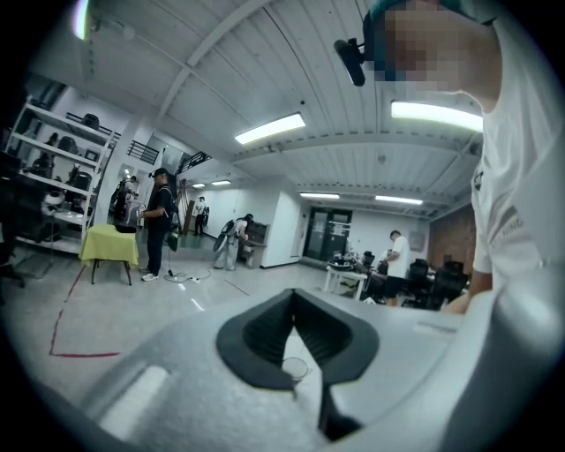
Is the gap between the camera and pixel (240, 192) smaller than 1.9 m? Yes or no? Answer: No.
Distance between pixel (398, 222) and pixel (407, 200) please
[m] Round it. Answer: 1.7 m.
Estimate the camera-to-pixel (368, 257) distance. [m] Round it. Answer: 3.9 m.
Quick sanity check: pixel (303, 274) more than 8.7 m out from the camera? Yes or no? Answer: No.
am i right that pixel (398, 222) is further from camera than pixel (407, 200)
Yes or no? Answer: Yes.
